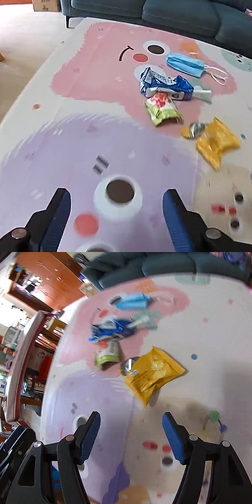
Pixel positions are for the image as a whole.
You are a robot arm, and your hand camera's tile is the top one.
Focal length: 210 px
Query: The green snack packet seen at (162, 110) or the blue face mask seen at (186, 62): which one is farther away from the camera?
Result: The blue face mask is more distant.
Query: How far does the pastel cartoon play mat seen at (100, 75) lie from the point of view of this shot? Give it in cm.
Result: Its depth is about 46.3 cm.
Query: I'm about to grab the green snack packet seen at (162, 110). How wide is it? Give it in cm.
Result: I'd estimate 5.3 cm.
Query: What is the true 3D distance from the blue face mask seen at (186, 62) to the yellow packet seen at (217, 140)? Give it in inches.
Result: It's about 8.2 in.
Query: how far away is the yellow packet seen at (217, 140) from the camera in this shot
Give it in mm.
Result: It's 369 mm away.
